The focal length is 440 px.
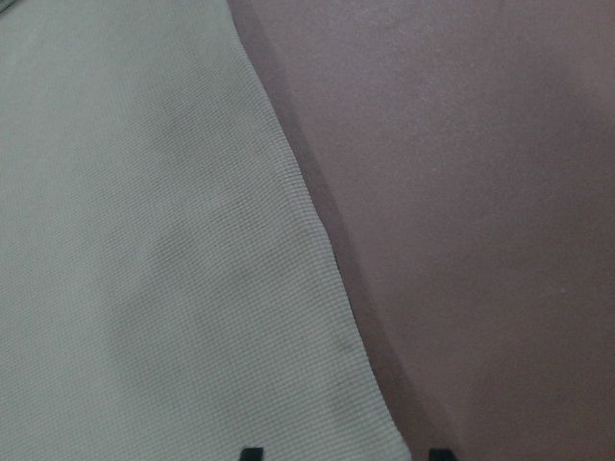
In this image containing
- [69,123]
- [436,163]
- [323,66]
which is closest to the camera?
[436,163]

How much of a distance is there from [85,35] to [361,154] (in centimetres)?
20.0

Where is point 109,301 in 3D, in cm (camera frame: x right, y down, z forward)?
(-9.9, 3.6, 22.0)

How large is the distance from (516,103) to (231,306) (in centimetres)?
14.8

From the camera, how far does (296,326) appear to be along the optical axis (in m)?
0.184

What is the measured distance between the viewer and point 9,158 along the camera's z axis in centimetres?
27.0

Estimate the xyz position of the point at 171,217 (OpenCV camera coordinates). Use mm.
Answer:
(-68, -6, 220)

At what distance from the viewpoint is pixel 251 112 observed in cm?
21.7

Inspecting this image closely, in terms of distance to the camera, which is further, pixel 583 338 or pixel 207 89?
pixel 207 89

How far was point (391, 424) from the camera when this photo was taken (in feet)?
0.532

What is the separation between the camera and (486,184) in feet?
0.583

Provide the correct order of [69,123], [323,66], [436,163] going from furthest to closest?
[69,123] > [323,66] > [436,163]

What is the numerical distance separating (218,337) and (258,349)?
0.78 inches

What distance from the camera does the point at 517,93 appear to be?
183mm

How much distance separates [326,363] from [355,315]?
0.022 meters

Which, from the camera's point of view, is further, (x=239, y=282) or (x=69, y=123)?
(x=69, y=123)

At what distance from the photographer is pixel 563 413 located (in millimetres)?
152

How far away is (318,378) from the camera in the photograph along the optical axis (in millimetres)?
176

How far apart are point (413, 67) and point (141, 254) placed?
6.19 inches

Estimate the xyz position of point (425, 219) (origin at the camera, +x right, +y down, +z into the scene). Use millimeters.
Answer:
(48, -4, 182)

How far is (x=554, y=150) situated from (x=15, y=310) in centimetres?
27.2

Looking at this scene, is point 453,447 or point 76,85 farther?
point 76,85

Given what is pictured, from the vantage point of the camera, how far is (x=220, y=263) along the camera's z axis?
20.4 centimetres
